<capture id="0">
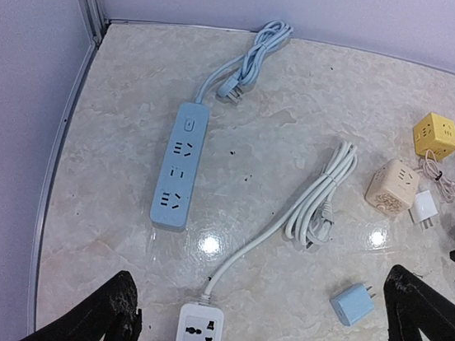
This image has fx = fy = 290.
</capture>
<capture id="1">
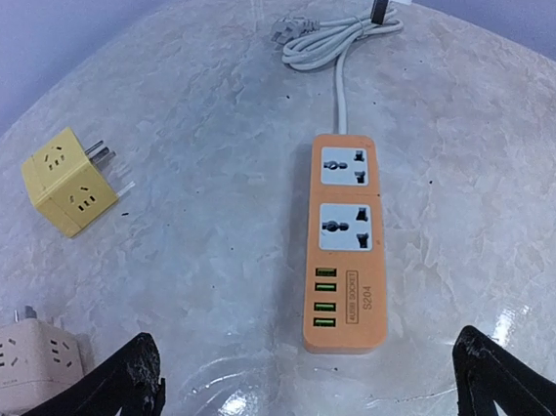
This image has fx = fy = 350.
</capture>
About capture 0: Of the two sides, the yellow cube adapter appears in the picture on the right.
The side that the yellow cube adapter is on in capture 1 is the left.
